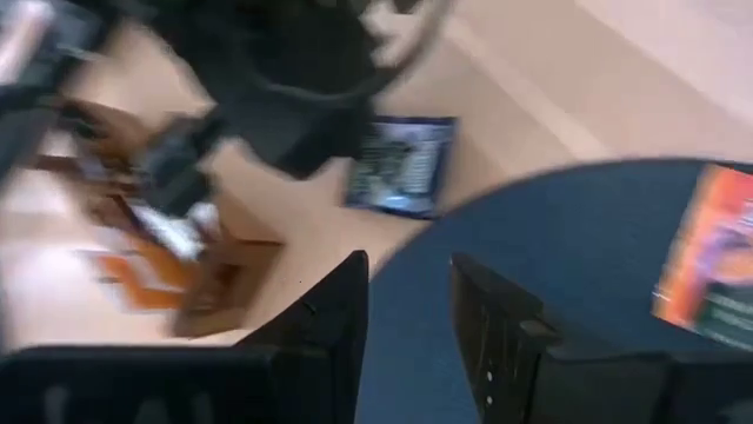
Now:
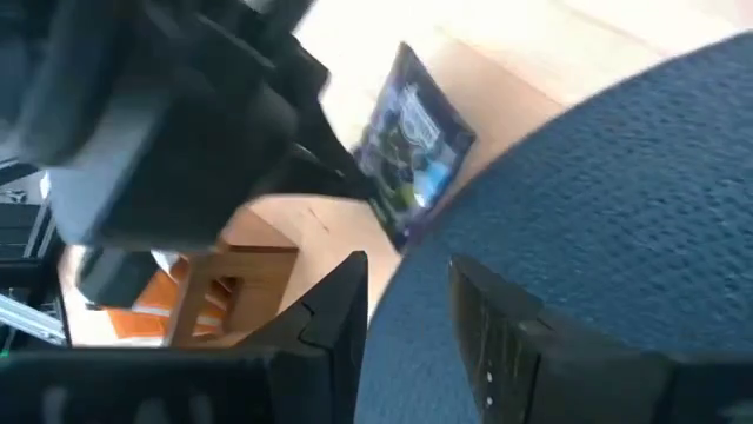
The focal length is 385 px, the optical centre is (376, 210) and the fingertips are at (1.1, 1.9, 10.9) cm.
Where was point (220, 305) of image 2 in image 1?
[218, 286]
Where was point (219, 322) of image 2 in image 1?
[214, 299]
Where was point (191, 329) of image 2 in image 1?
[193, 305]
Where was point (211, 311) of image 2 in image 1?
[210, 290]
